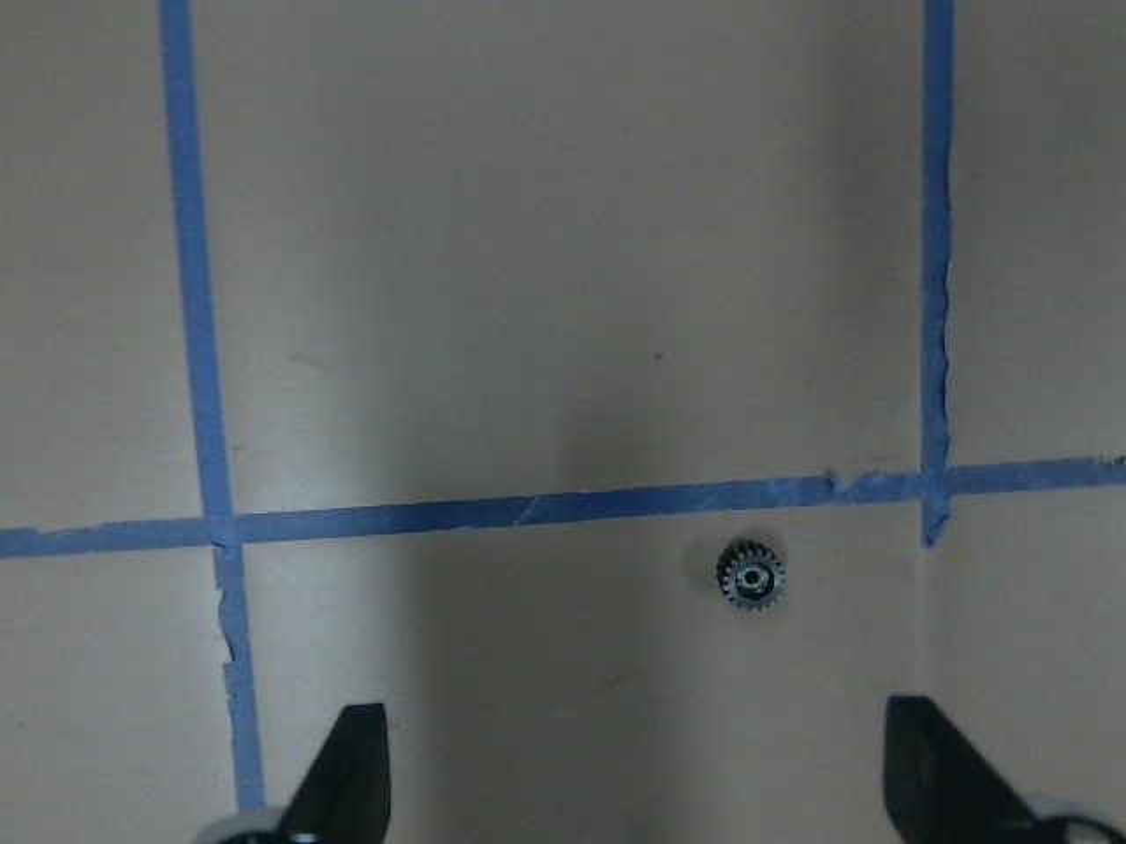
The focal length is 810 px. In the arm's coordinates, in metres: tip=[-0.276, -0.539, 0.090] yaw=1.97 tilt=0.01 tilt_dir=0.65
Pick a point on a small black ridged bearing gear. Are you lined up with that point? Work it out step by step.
Small black ridged bearing gear: at (748, 570)
Going straight down, the gripper lands at: (605, 565)
Error right in the image ≈ 0.045 m
Error up in the image ≈ -0.002 m
Image right, in the arm's axes = (cos(yaw), sin(yaw)) = (cos(1.97), sin(1.97)) = (-0.389, 0.921)
Image up, in the arm's axes = (-sin(yaw), cos(yaw)) = (-0.921, -0.389)
Move = error right × image right + error up × image up = 0.045 × (-0.389, 0.921) + (-0.002) × (-0.921, -0.389) = (-0.016, 0.042) m
New position = tip + move = (-0.276, -0.539) + (-0.016, 0.042) = (-0.292, -0.497) m
Length of the move = √((-0.016)² + 0.042²) = 0.045 m
Lined up (within 0.02 m)? 0.045 ≥ 0.02, so no
